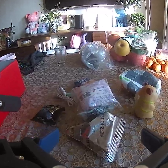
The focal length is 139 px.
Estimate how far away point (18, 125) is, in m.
0.280
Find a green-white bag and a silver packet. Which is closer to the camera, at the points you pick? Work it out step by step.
Green-white bag: at (139, 80), depth: about 37.4 cm
Silver packet: at (102, 133), depth: about 22.9 cm
Depths: 22.9 < 37.4
Closer to the camera: silver packet
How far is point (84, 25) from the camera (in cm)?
181.6
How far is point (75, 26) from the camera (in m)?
1.779
